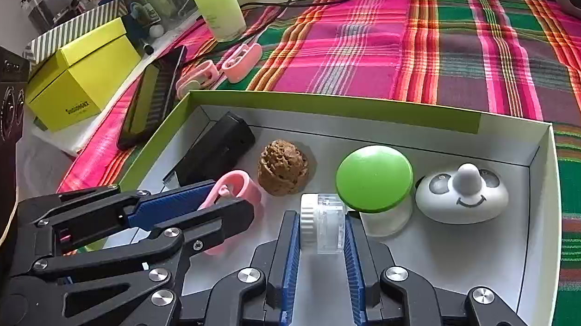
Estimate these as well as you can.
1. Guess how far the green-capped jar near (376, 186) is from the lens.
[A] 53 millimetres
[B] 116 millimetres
B
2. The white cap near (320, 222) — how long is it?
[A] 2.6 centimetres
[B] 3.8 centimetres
A
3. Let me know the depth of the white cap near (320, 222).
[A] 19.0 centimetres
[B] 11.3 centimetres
B
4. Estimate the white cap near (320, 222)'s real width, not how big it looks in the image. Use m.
0.018 metres.
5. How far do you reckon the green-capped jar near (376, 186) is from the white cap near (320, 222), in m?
0.027 metres.
